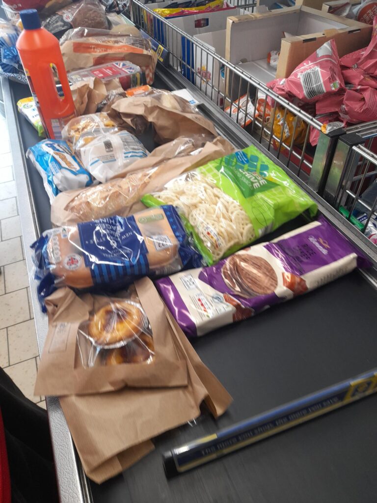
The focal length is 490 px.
How about the blue packaging at (114, 251), does it exceed 7 centimetres across?
A: No B: Yes
=> B: Yes
How much distance lies between the paper bakery bag at (137, 181) and the orange plastic bottle at (45, 72), point to point?
A: 27.6 centimetres B: 45.8 centimetres C: 76.2 centimetres
=> A: 27.6 centimetres
Which object has the greater depth, the blue packaging at (114, 251) or the orange plastic bottle?
A: the blue packaging B: the orange plastic bottle
=> B: the orange plastic bottle
Please tell me the depth of the paper bakery bag at (137, 181) as seen from the camera.
A: 82.8 centimetres B: 177.0 centimetres C: 38.7 centimetres
=> A: 82.8 centimetres
